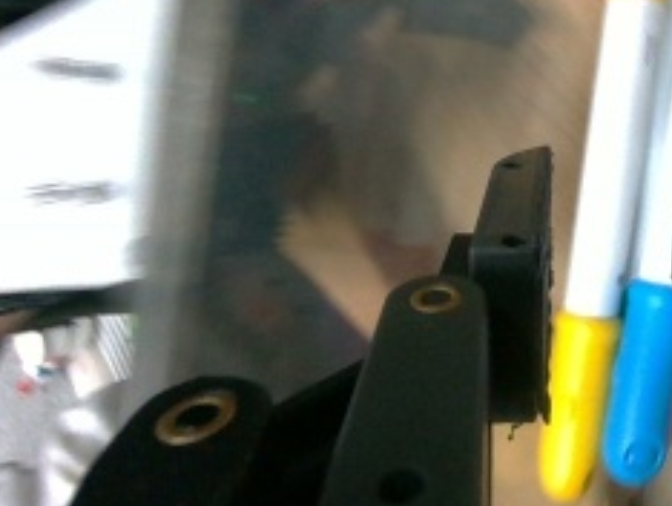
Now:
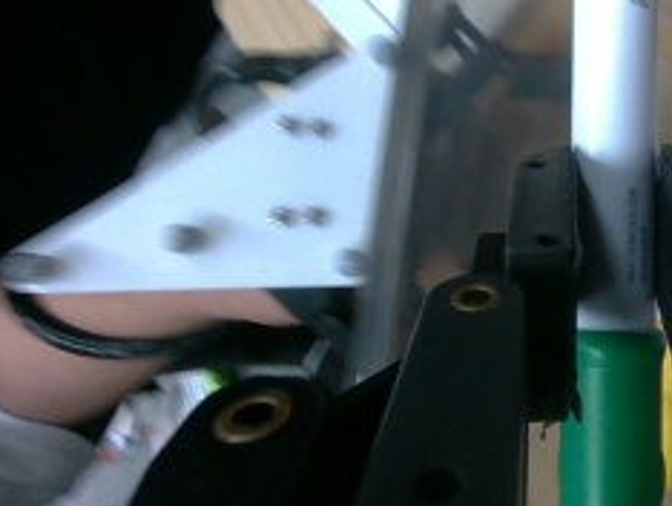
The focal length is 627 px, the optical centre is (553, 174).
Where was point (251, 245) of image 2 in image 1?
[11, 242]
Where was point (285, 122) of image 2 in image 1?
[57, 74]
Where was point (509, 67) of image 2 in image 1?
out of view
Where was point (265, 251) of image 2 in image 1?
[33, 249]
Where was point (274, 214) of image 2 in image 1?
[46, 199]
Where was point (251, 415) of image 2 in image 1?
on the gripper
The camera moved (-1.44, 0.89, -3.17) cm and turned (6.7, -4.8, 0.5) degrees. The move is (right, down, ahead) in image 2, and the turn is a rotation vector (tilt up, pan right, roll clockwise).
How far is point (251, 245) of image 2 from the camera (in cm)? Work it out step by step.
Same point in image 1: (11, 242)
Lens distortion: small
With the camera's turn undone = (11, 242) rotated by (-6.7, 4.8, -0.5) degrees = (88, 315)
Disparity in x = 88 - 251 = -163 px
Pixels from centre = 88 - 553 = -465 px
Depth = (focal length * move right - pixels from centre * move ahead) / disparity = (627 * (-1.44) - (-465) * (-3.17)) / (-163) = (-902.88 - 1474.05) / (-163) = -2376.93 / (-163) = 14.6 cm
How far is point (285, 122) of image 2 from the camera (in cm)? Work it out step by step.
Same point in image 1: (57, 74)
Lens distortion: small
With the camera's turn undone = (57, 74) rotated by (-6.7, 4.8, -0.5) degrees = (141, 156)
Disparity in x = 141 - 285 = -144 px
Pixels from centre = 141 - 553 = -412 px
Depth = (focal length * move right - pixels from centre * move ahead) / disparity = (627 * (-1.44) - (-412) * (-3.17)) / (-144) = (-902.88 - 1306.04) / (-144) = -2208.92 / (-144) = 15.3 cm
